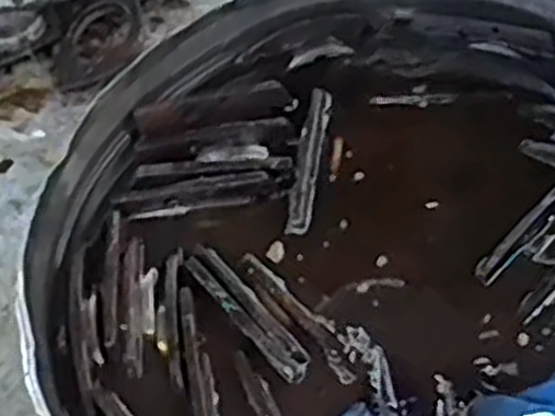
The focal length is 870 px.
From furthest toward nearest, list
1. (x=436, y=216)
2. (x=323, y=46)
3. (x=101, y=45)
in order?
1. (x=101, y=45)
2. (x=323, y=46)
3. (x=436, y=216)

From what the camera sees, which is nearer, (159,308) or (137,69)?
(159,308)

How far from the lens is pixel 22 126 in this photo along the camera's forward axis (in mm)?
1328

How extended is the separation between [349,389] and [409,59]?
375 mm

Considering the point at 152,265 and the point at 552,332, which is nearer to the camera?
the point at 552,332

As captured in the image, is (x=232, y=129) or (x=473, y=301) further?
(x=232, y=129)

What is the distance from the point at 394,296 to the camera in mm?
688

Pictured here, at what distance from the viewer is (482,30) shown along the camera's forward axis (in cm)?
84.6

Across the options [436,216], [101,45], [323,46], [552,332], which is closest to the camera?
[552,332]

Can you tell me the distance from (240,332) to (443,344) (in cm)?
16.0

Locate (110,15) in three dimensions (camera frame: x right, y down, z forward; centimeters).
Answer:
(-25.6, -29.5, 140.7)

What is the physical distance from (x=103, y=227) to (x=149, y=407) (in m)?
0.17

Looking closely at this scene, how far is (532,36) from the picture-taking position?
0.82m

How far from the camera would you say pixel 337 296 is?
0.70m

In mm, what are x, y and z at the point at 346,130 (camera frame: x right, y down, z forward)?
(64, -70, 803)

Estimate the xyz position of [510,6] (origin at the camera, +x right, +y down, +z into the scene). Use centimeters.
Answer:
(22.0, -19.0, 81.9)

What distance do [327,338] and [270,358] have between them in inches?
1.87

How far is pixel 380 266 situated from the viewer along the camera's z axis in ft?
2.31

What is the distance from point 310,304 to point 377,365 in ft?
0.25

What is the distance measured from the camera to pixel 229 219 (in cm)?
75.0

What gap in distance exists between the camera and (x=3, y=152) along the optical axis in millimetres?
1295

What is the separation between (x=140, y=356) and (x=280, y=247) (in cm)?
14.4

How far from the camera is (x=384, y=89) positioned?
0.83 metres
